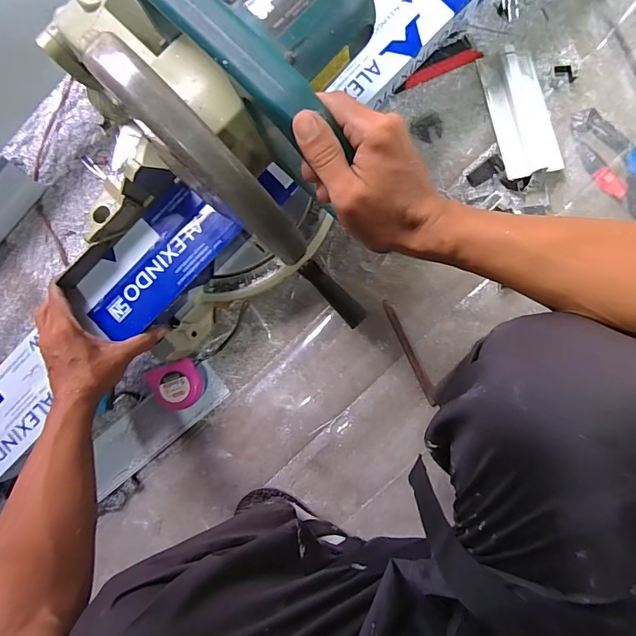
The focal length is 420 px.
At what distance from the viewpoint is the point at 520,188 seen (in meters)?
0.598

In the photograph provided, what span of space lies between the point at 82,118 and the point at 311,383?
53.5 cm

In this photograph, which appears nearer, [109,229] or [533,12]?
[109,229]

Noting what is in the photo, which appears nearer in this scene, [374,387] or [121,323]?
[121,323]

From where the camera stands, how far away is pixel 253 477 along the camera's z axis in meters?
0.610

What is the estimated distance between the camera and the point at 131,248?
1.714 feet

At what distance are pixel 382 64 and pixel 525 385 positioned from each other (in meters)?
0.437

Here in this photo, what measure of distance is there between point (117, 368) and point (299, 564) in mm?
296

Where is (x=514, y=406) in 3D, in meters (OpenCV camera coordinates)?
(0.108, 0.049, 0.234)

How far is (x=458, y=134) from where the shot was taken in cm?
60.7

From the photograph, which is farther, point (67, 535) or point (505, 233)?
point (67, 535)

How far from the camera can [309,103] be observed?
0.954 feet

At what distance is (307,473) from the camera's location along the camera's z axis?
0.613 metres

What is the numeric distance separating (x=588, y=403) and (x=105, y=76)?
14.65 inches

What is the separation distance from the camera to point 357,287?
61.8 cm

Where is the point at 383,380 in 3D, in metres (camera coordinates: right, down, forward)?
(0.094, 0.089, 0.607)

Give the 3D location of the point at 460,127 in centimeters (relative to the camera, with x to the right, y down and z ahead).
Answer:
(20.4, -27.2, 60.7)

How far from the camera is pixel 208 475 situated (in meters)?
0.617

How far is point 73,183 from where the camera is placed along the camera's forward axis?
641mm

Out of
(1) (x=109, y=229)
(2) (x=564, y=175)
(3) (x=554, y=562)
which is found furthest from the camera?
(2) (x=564, y=175)

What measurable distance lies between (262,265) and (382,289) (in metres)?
0.175

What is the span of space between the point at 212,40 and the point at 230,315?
1.257 feet

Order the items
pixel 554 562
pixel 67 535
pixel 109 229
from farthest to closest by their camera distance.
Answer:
1. pixel 109 229
2. pixel 67 535
3. pixel 554 562
